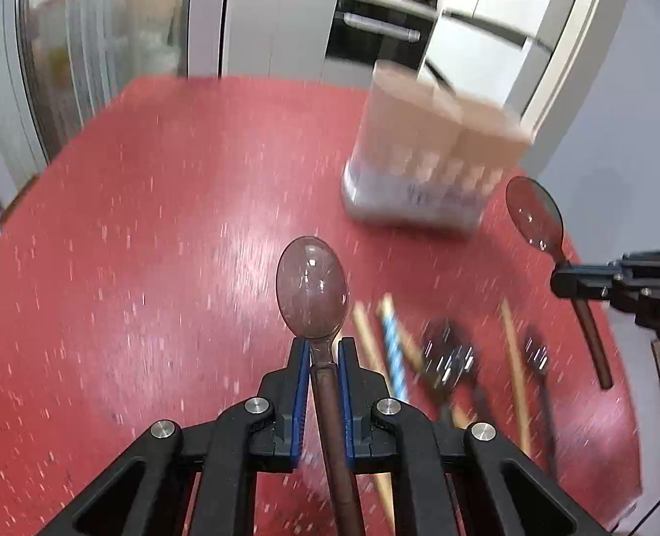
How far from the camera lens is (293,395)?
8.4 cm

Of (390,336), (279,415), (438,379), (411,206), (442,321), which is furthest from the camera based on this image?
(411,206)

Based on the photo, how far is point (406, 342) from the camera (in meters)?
0.22

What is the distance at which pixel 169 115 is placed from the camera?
1.192ft

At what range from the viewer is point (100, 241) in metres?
0.22

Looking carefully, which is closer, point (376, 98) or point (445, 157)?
point (376, 98)

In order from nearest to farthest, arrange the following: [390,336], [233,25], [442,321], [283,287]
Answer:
[283,287] < [390,336] < [442,321] < [233,25]

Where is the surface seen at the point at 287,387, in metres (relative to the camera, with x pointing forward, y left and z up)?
(0.088, 0.013, -0.036)

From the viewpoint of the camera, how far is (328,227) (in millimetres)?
277

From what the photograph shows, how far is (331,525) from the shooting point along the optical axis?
0.13m

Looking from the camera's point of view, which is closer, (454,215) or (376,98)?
(376,98)

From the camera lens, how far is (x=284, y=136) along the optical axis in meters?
0.36

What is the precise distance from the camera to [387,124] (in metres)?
0.21

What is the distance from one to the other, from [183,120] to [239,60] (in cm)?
179.7

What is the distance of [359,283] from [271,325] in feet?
0.26

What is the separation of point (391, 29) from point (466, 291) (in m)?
1.87

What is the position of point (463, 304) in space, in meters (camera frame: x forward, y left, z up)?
(0.255, -0.120, -0.032)

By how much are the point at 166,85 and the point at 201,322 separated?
19.81 inches

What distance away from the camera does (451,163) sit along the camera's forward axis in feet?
0.77

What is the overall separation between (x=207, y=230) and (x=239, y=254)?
39mm

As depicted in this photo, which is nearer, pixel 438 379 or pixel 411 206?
pixel 438 379

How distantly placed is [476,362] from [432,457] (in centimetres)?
18.1

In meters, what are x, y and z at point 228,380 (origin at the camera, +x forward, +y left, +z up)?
(0.179, 0.065, -0.072)
